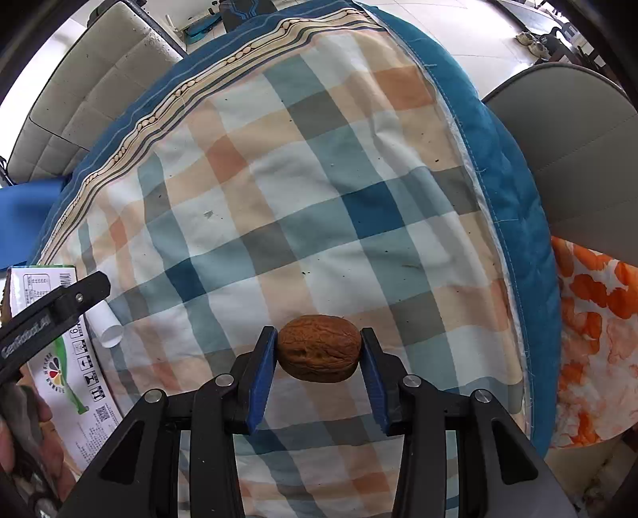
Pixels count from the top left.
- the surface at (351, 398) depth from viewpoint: 14.8 cm
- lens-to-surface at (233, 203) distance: 15.2 cm
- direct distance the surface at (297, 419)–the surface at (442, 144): 20.4 cm
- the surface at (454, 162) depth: 11.3 cm
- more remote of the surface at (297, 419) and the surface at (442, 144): the surface at (297, 419)
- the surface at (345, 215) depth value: 14.0 cm
